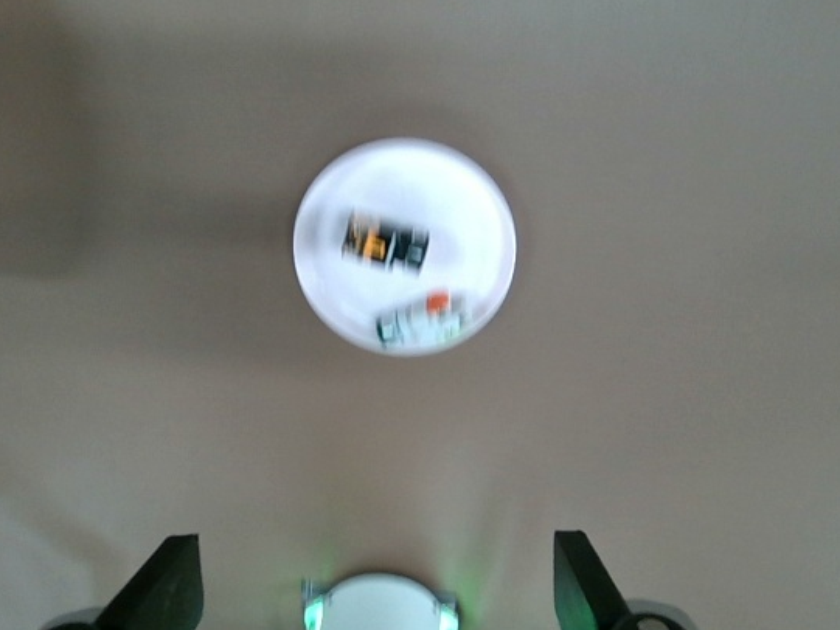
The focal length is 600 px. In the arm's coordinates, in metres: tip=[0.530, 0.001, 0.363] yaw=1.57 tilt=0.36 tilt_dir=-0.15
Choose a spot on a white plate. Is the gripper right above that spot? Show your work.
White plate: at (404, 182)
Where the gripper would land: (421, 194)
Offset right in the image ≈ -0.014 m
Offset up in the image ≈ 0.010 m
Image right, in the arm's axes = (cos(yaw), sin(yaw)) = (cos(1.57), sin(1.57)) = (0.001, 1.000)
Image up, in the arm's axes = (-sin(yaw), cos(yaw)) = (-1.000, 0.001)
Move = offset right · image right + offset up · image up = -0.014 · (0.001, 1.000) + 0.010 · (-1.000, 0.001) = (-0.010, -0.014) m
New position = tip + move = (0.530, 0.001) + (-0.010, -0.014) = (0.520, -0.013) m
Length of the move = √((-0.010)² + (-0.014)²) = 0.017 m
Lined up (within 0.02 m)? 0.017 < 0.02, so yes
